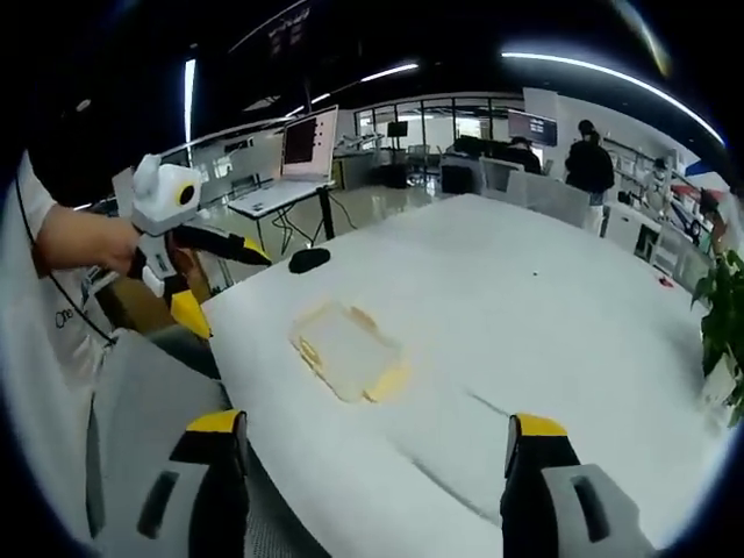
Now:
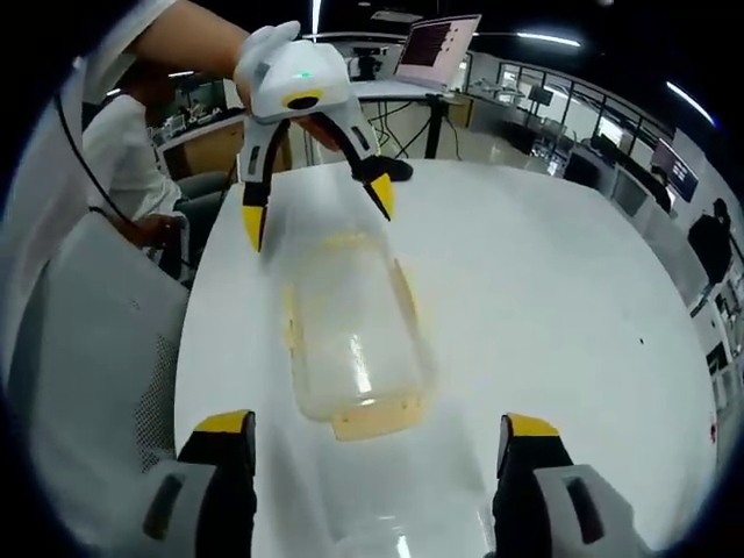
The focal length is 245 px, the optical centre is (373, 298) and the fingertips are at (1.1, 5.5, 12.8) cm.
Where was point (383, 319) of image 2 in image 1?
[355, 336]
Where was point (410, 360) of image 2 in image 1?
[382, 348]
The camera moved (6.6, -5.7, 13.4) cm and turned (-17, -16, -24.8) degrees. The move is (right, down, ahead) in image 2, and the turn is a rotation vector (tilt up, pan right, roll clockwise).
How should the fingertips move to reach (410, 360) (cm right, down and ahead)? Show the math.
Same point in image 1: (382, 348)
Lens distortion: small
With the camera's turn undone = (382, 348) rotated by (17, 16, 24.8) degrees = (444, 291)
Disparity in y = 291 - 360 = -69 px
Pixels from centre = 291 - 298 = -7 px
Depth = (focal length × move down - pixels from centre × move ahead) / disparity = (245 × (-5.7) - (-7) × 13.4) / (-69) = (-1396.5 - (-93.8)) / (-69) = -1302.7 / (-69) = 18.9 cm
Right of the camera ≈ 3.0 cm
Down from the camera ≈ 5.0 cm
Offset = (right, down, depth) - fingertips = (3.0, 5.0, 18.9) - (1.1, 5.5, 12.8) = (1.9, -0.5, 6.1) cm
Is that point where the fingertips would close? no
